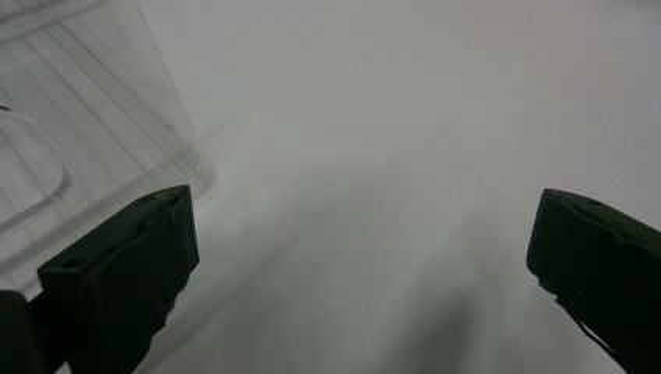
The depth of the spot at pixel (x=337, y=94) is 16.3 centimetres.
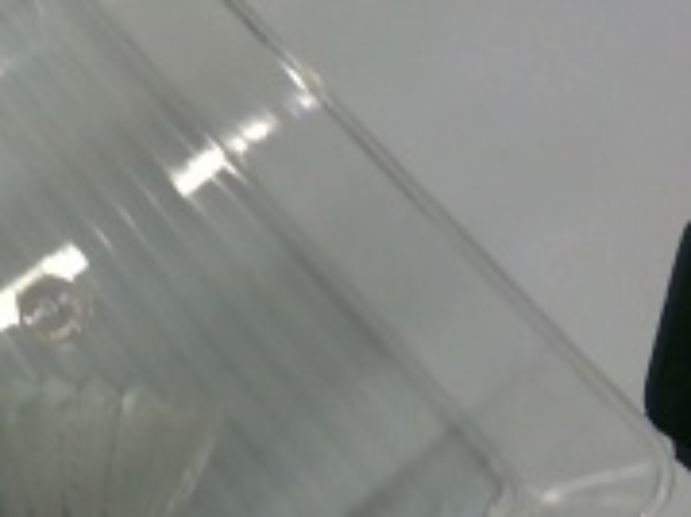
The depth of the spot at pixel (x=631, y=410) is 26.7 centimetres.
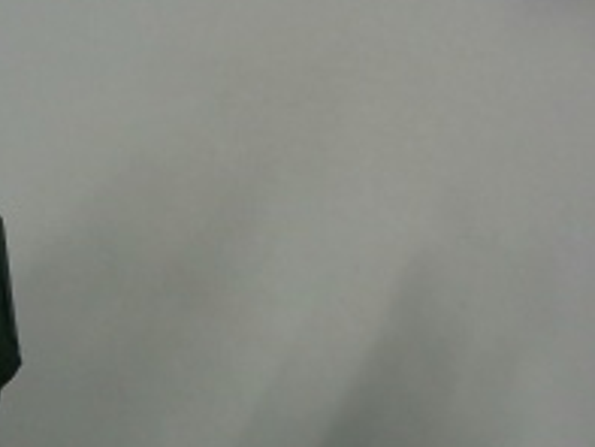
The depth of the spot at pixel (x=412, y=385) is 16.8 centimetres.
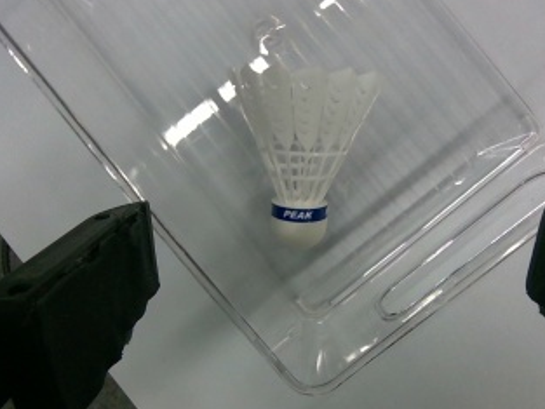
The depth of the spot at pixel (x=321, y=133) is 16.8 centimetres.
